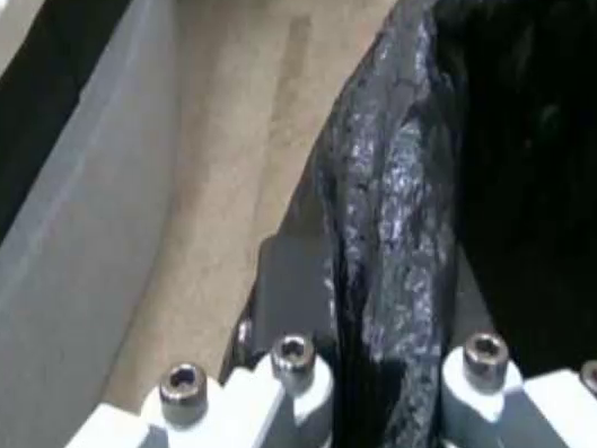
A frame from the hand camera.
Of the spot at pixel (596, 38) and the spot at pixel (190, 34), the more distant from the viewpoint is the spot at pixel (190, 34).
The spot at pixel (164, 173) sits 77.5 cm from the camera.
Comparing the spot at pixel (229, 230) with the spot at pixel (509, 212), the nearer to the camera is the spot at pixel (509, 212).
The picture puts the spot at pixel (256, 397) at a depth of 8.3 cm.
The distance between the lens and the spot at pixel (277, 50) is 102.4 cm.
The straight-line distance between the spot at pixel (164, 173) and the spot at pixel (277, 50) is 34.6 cm.
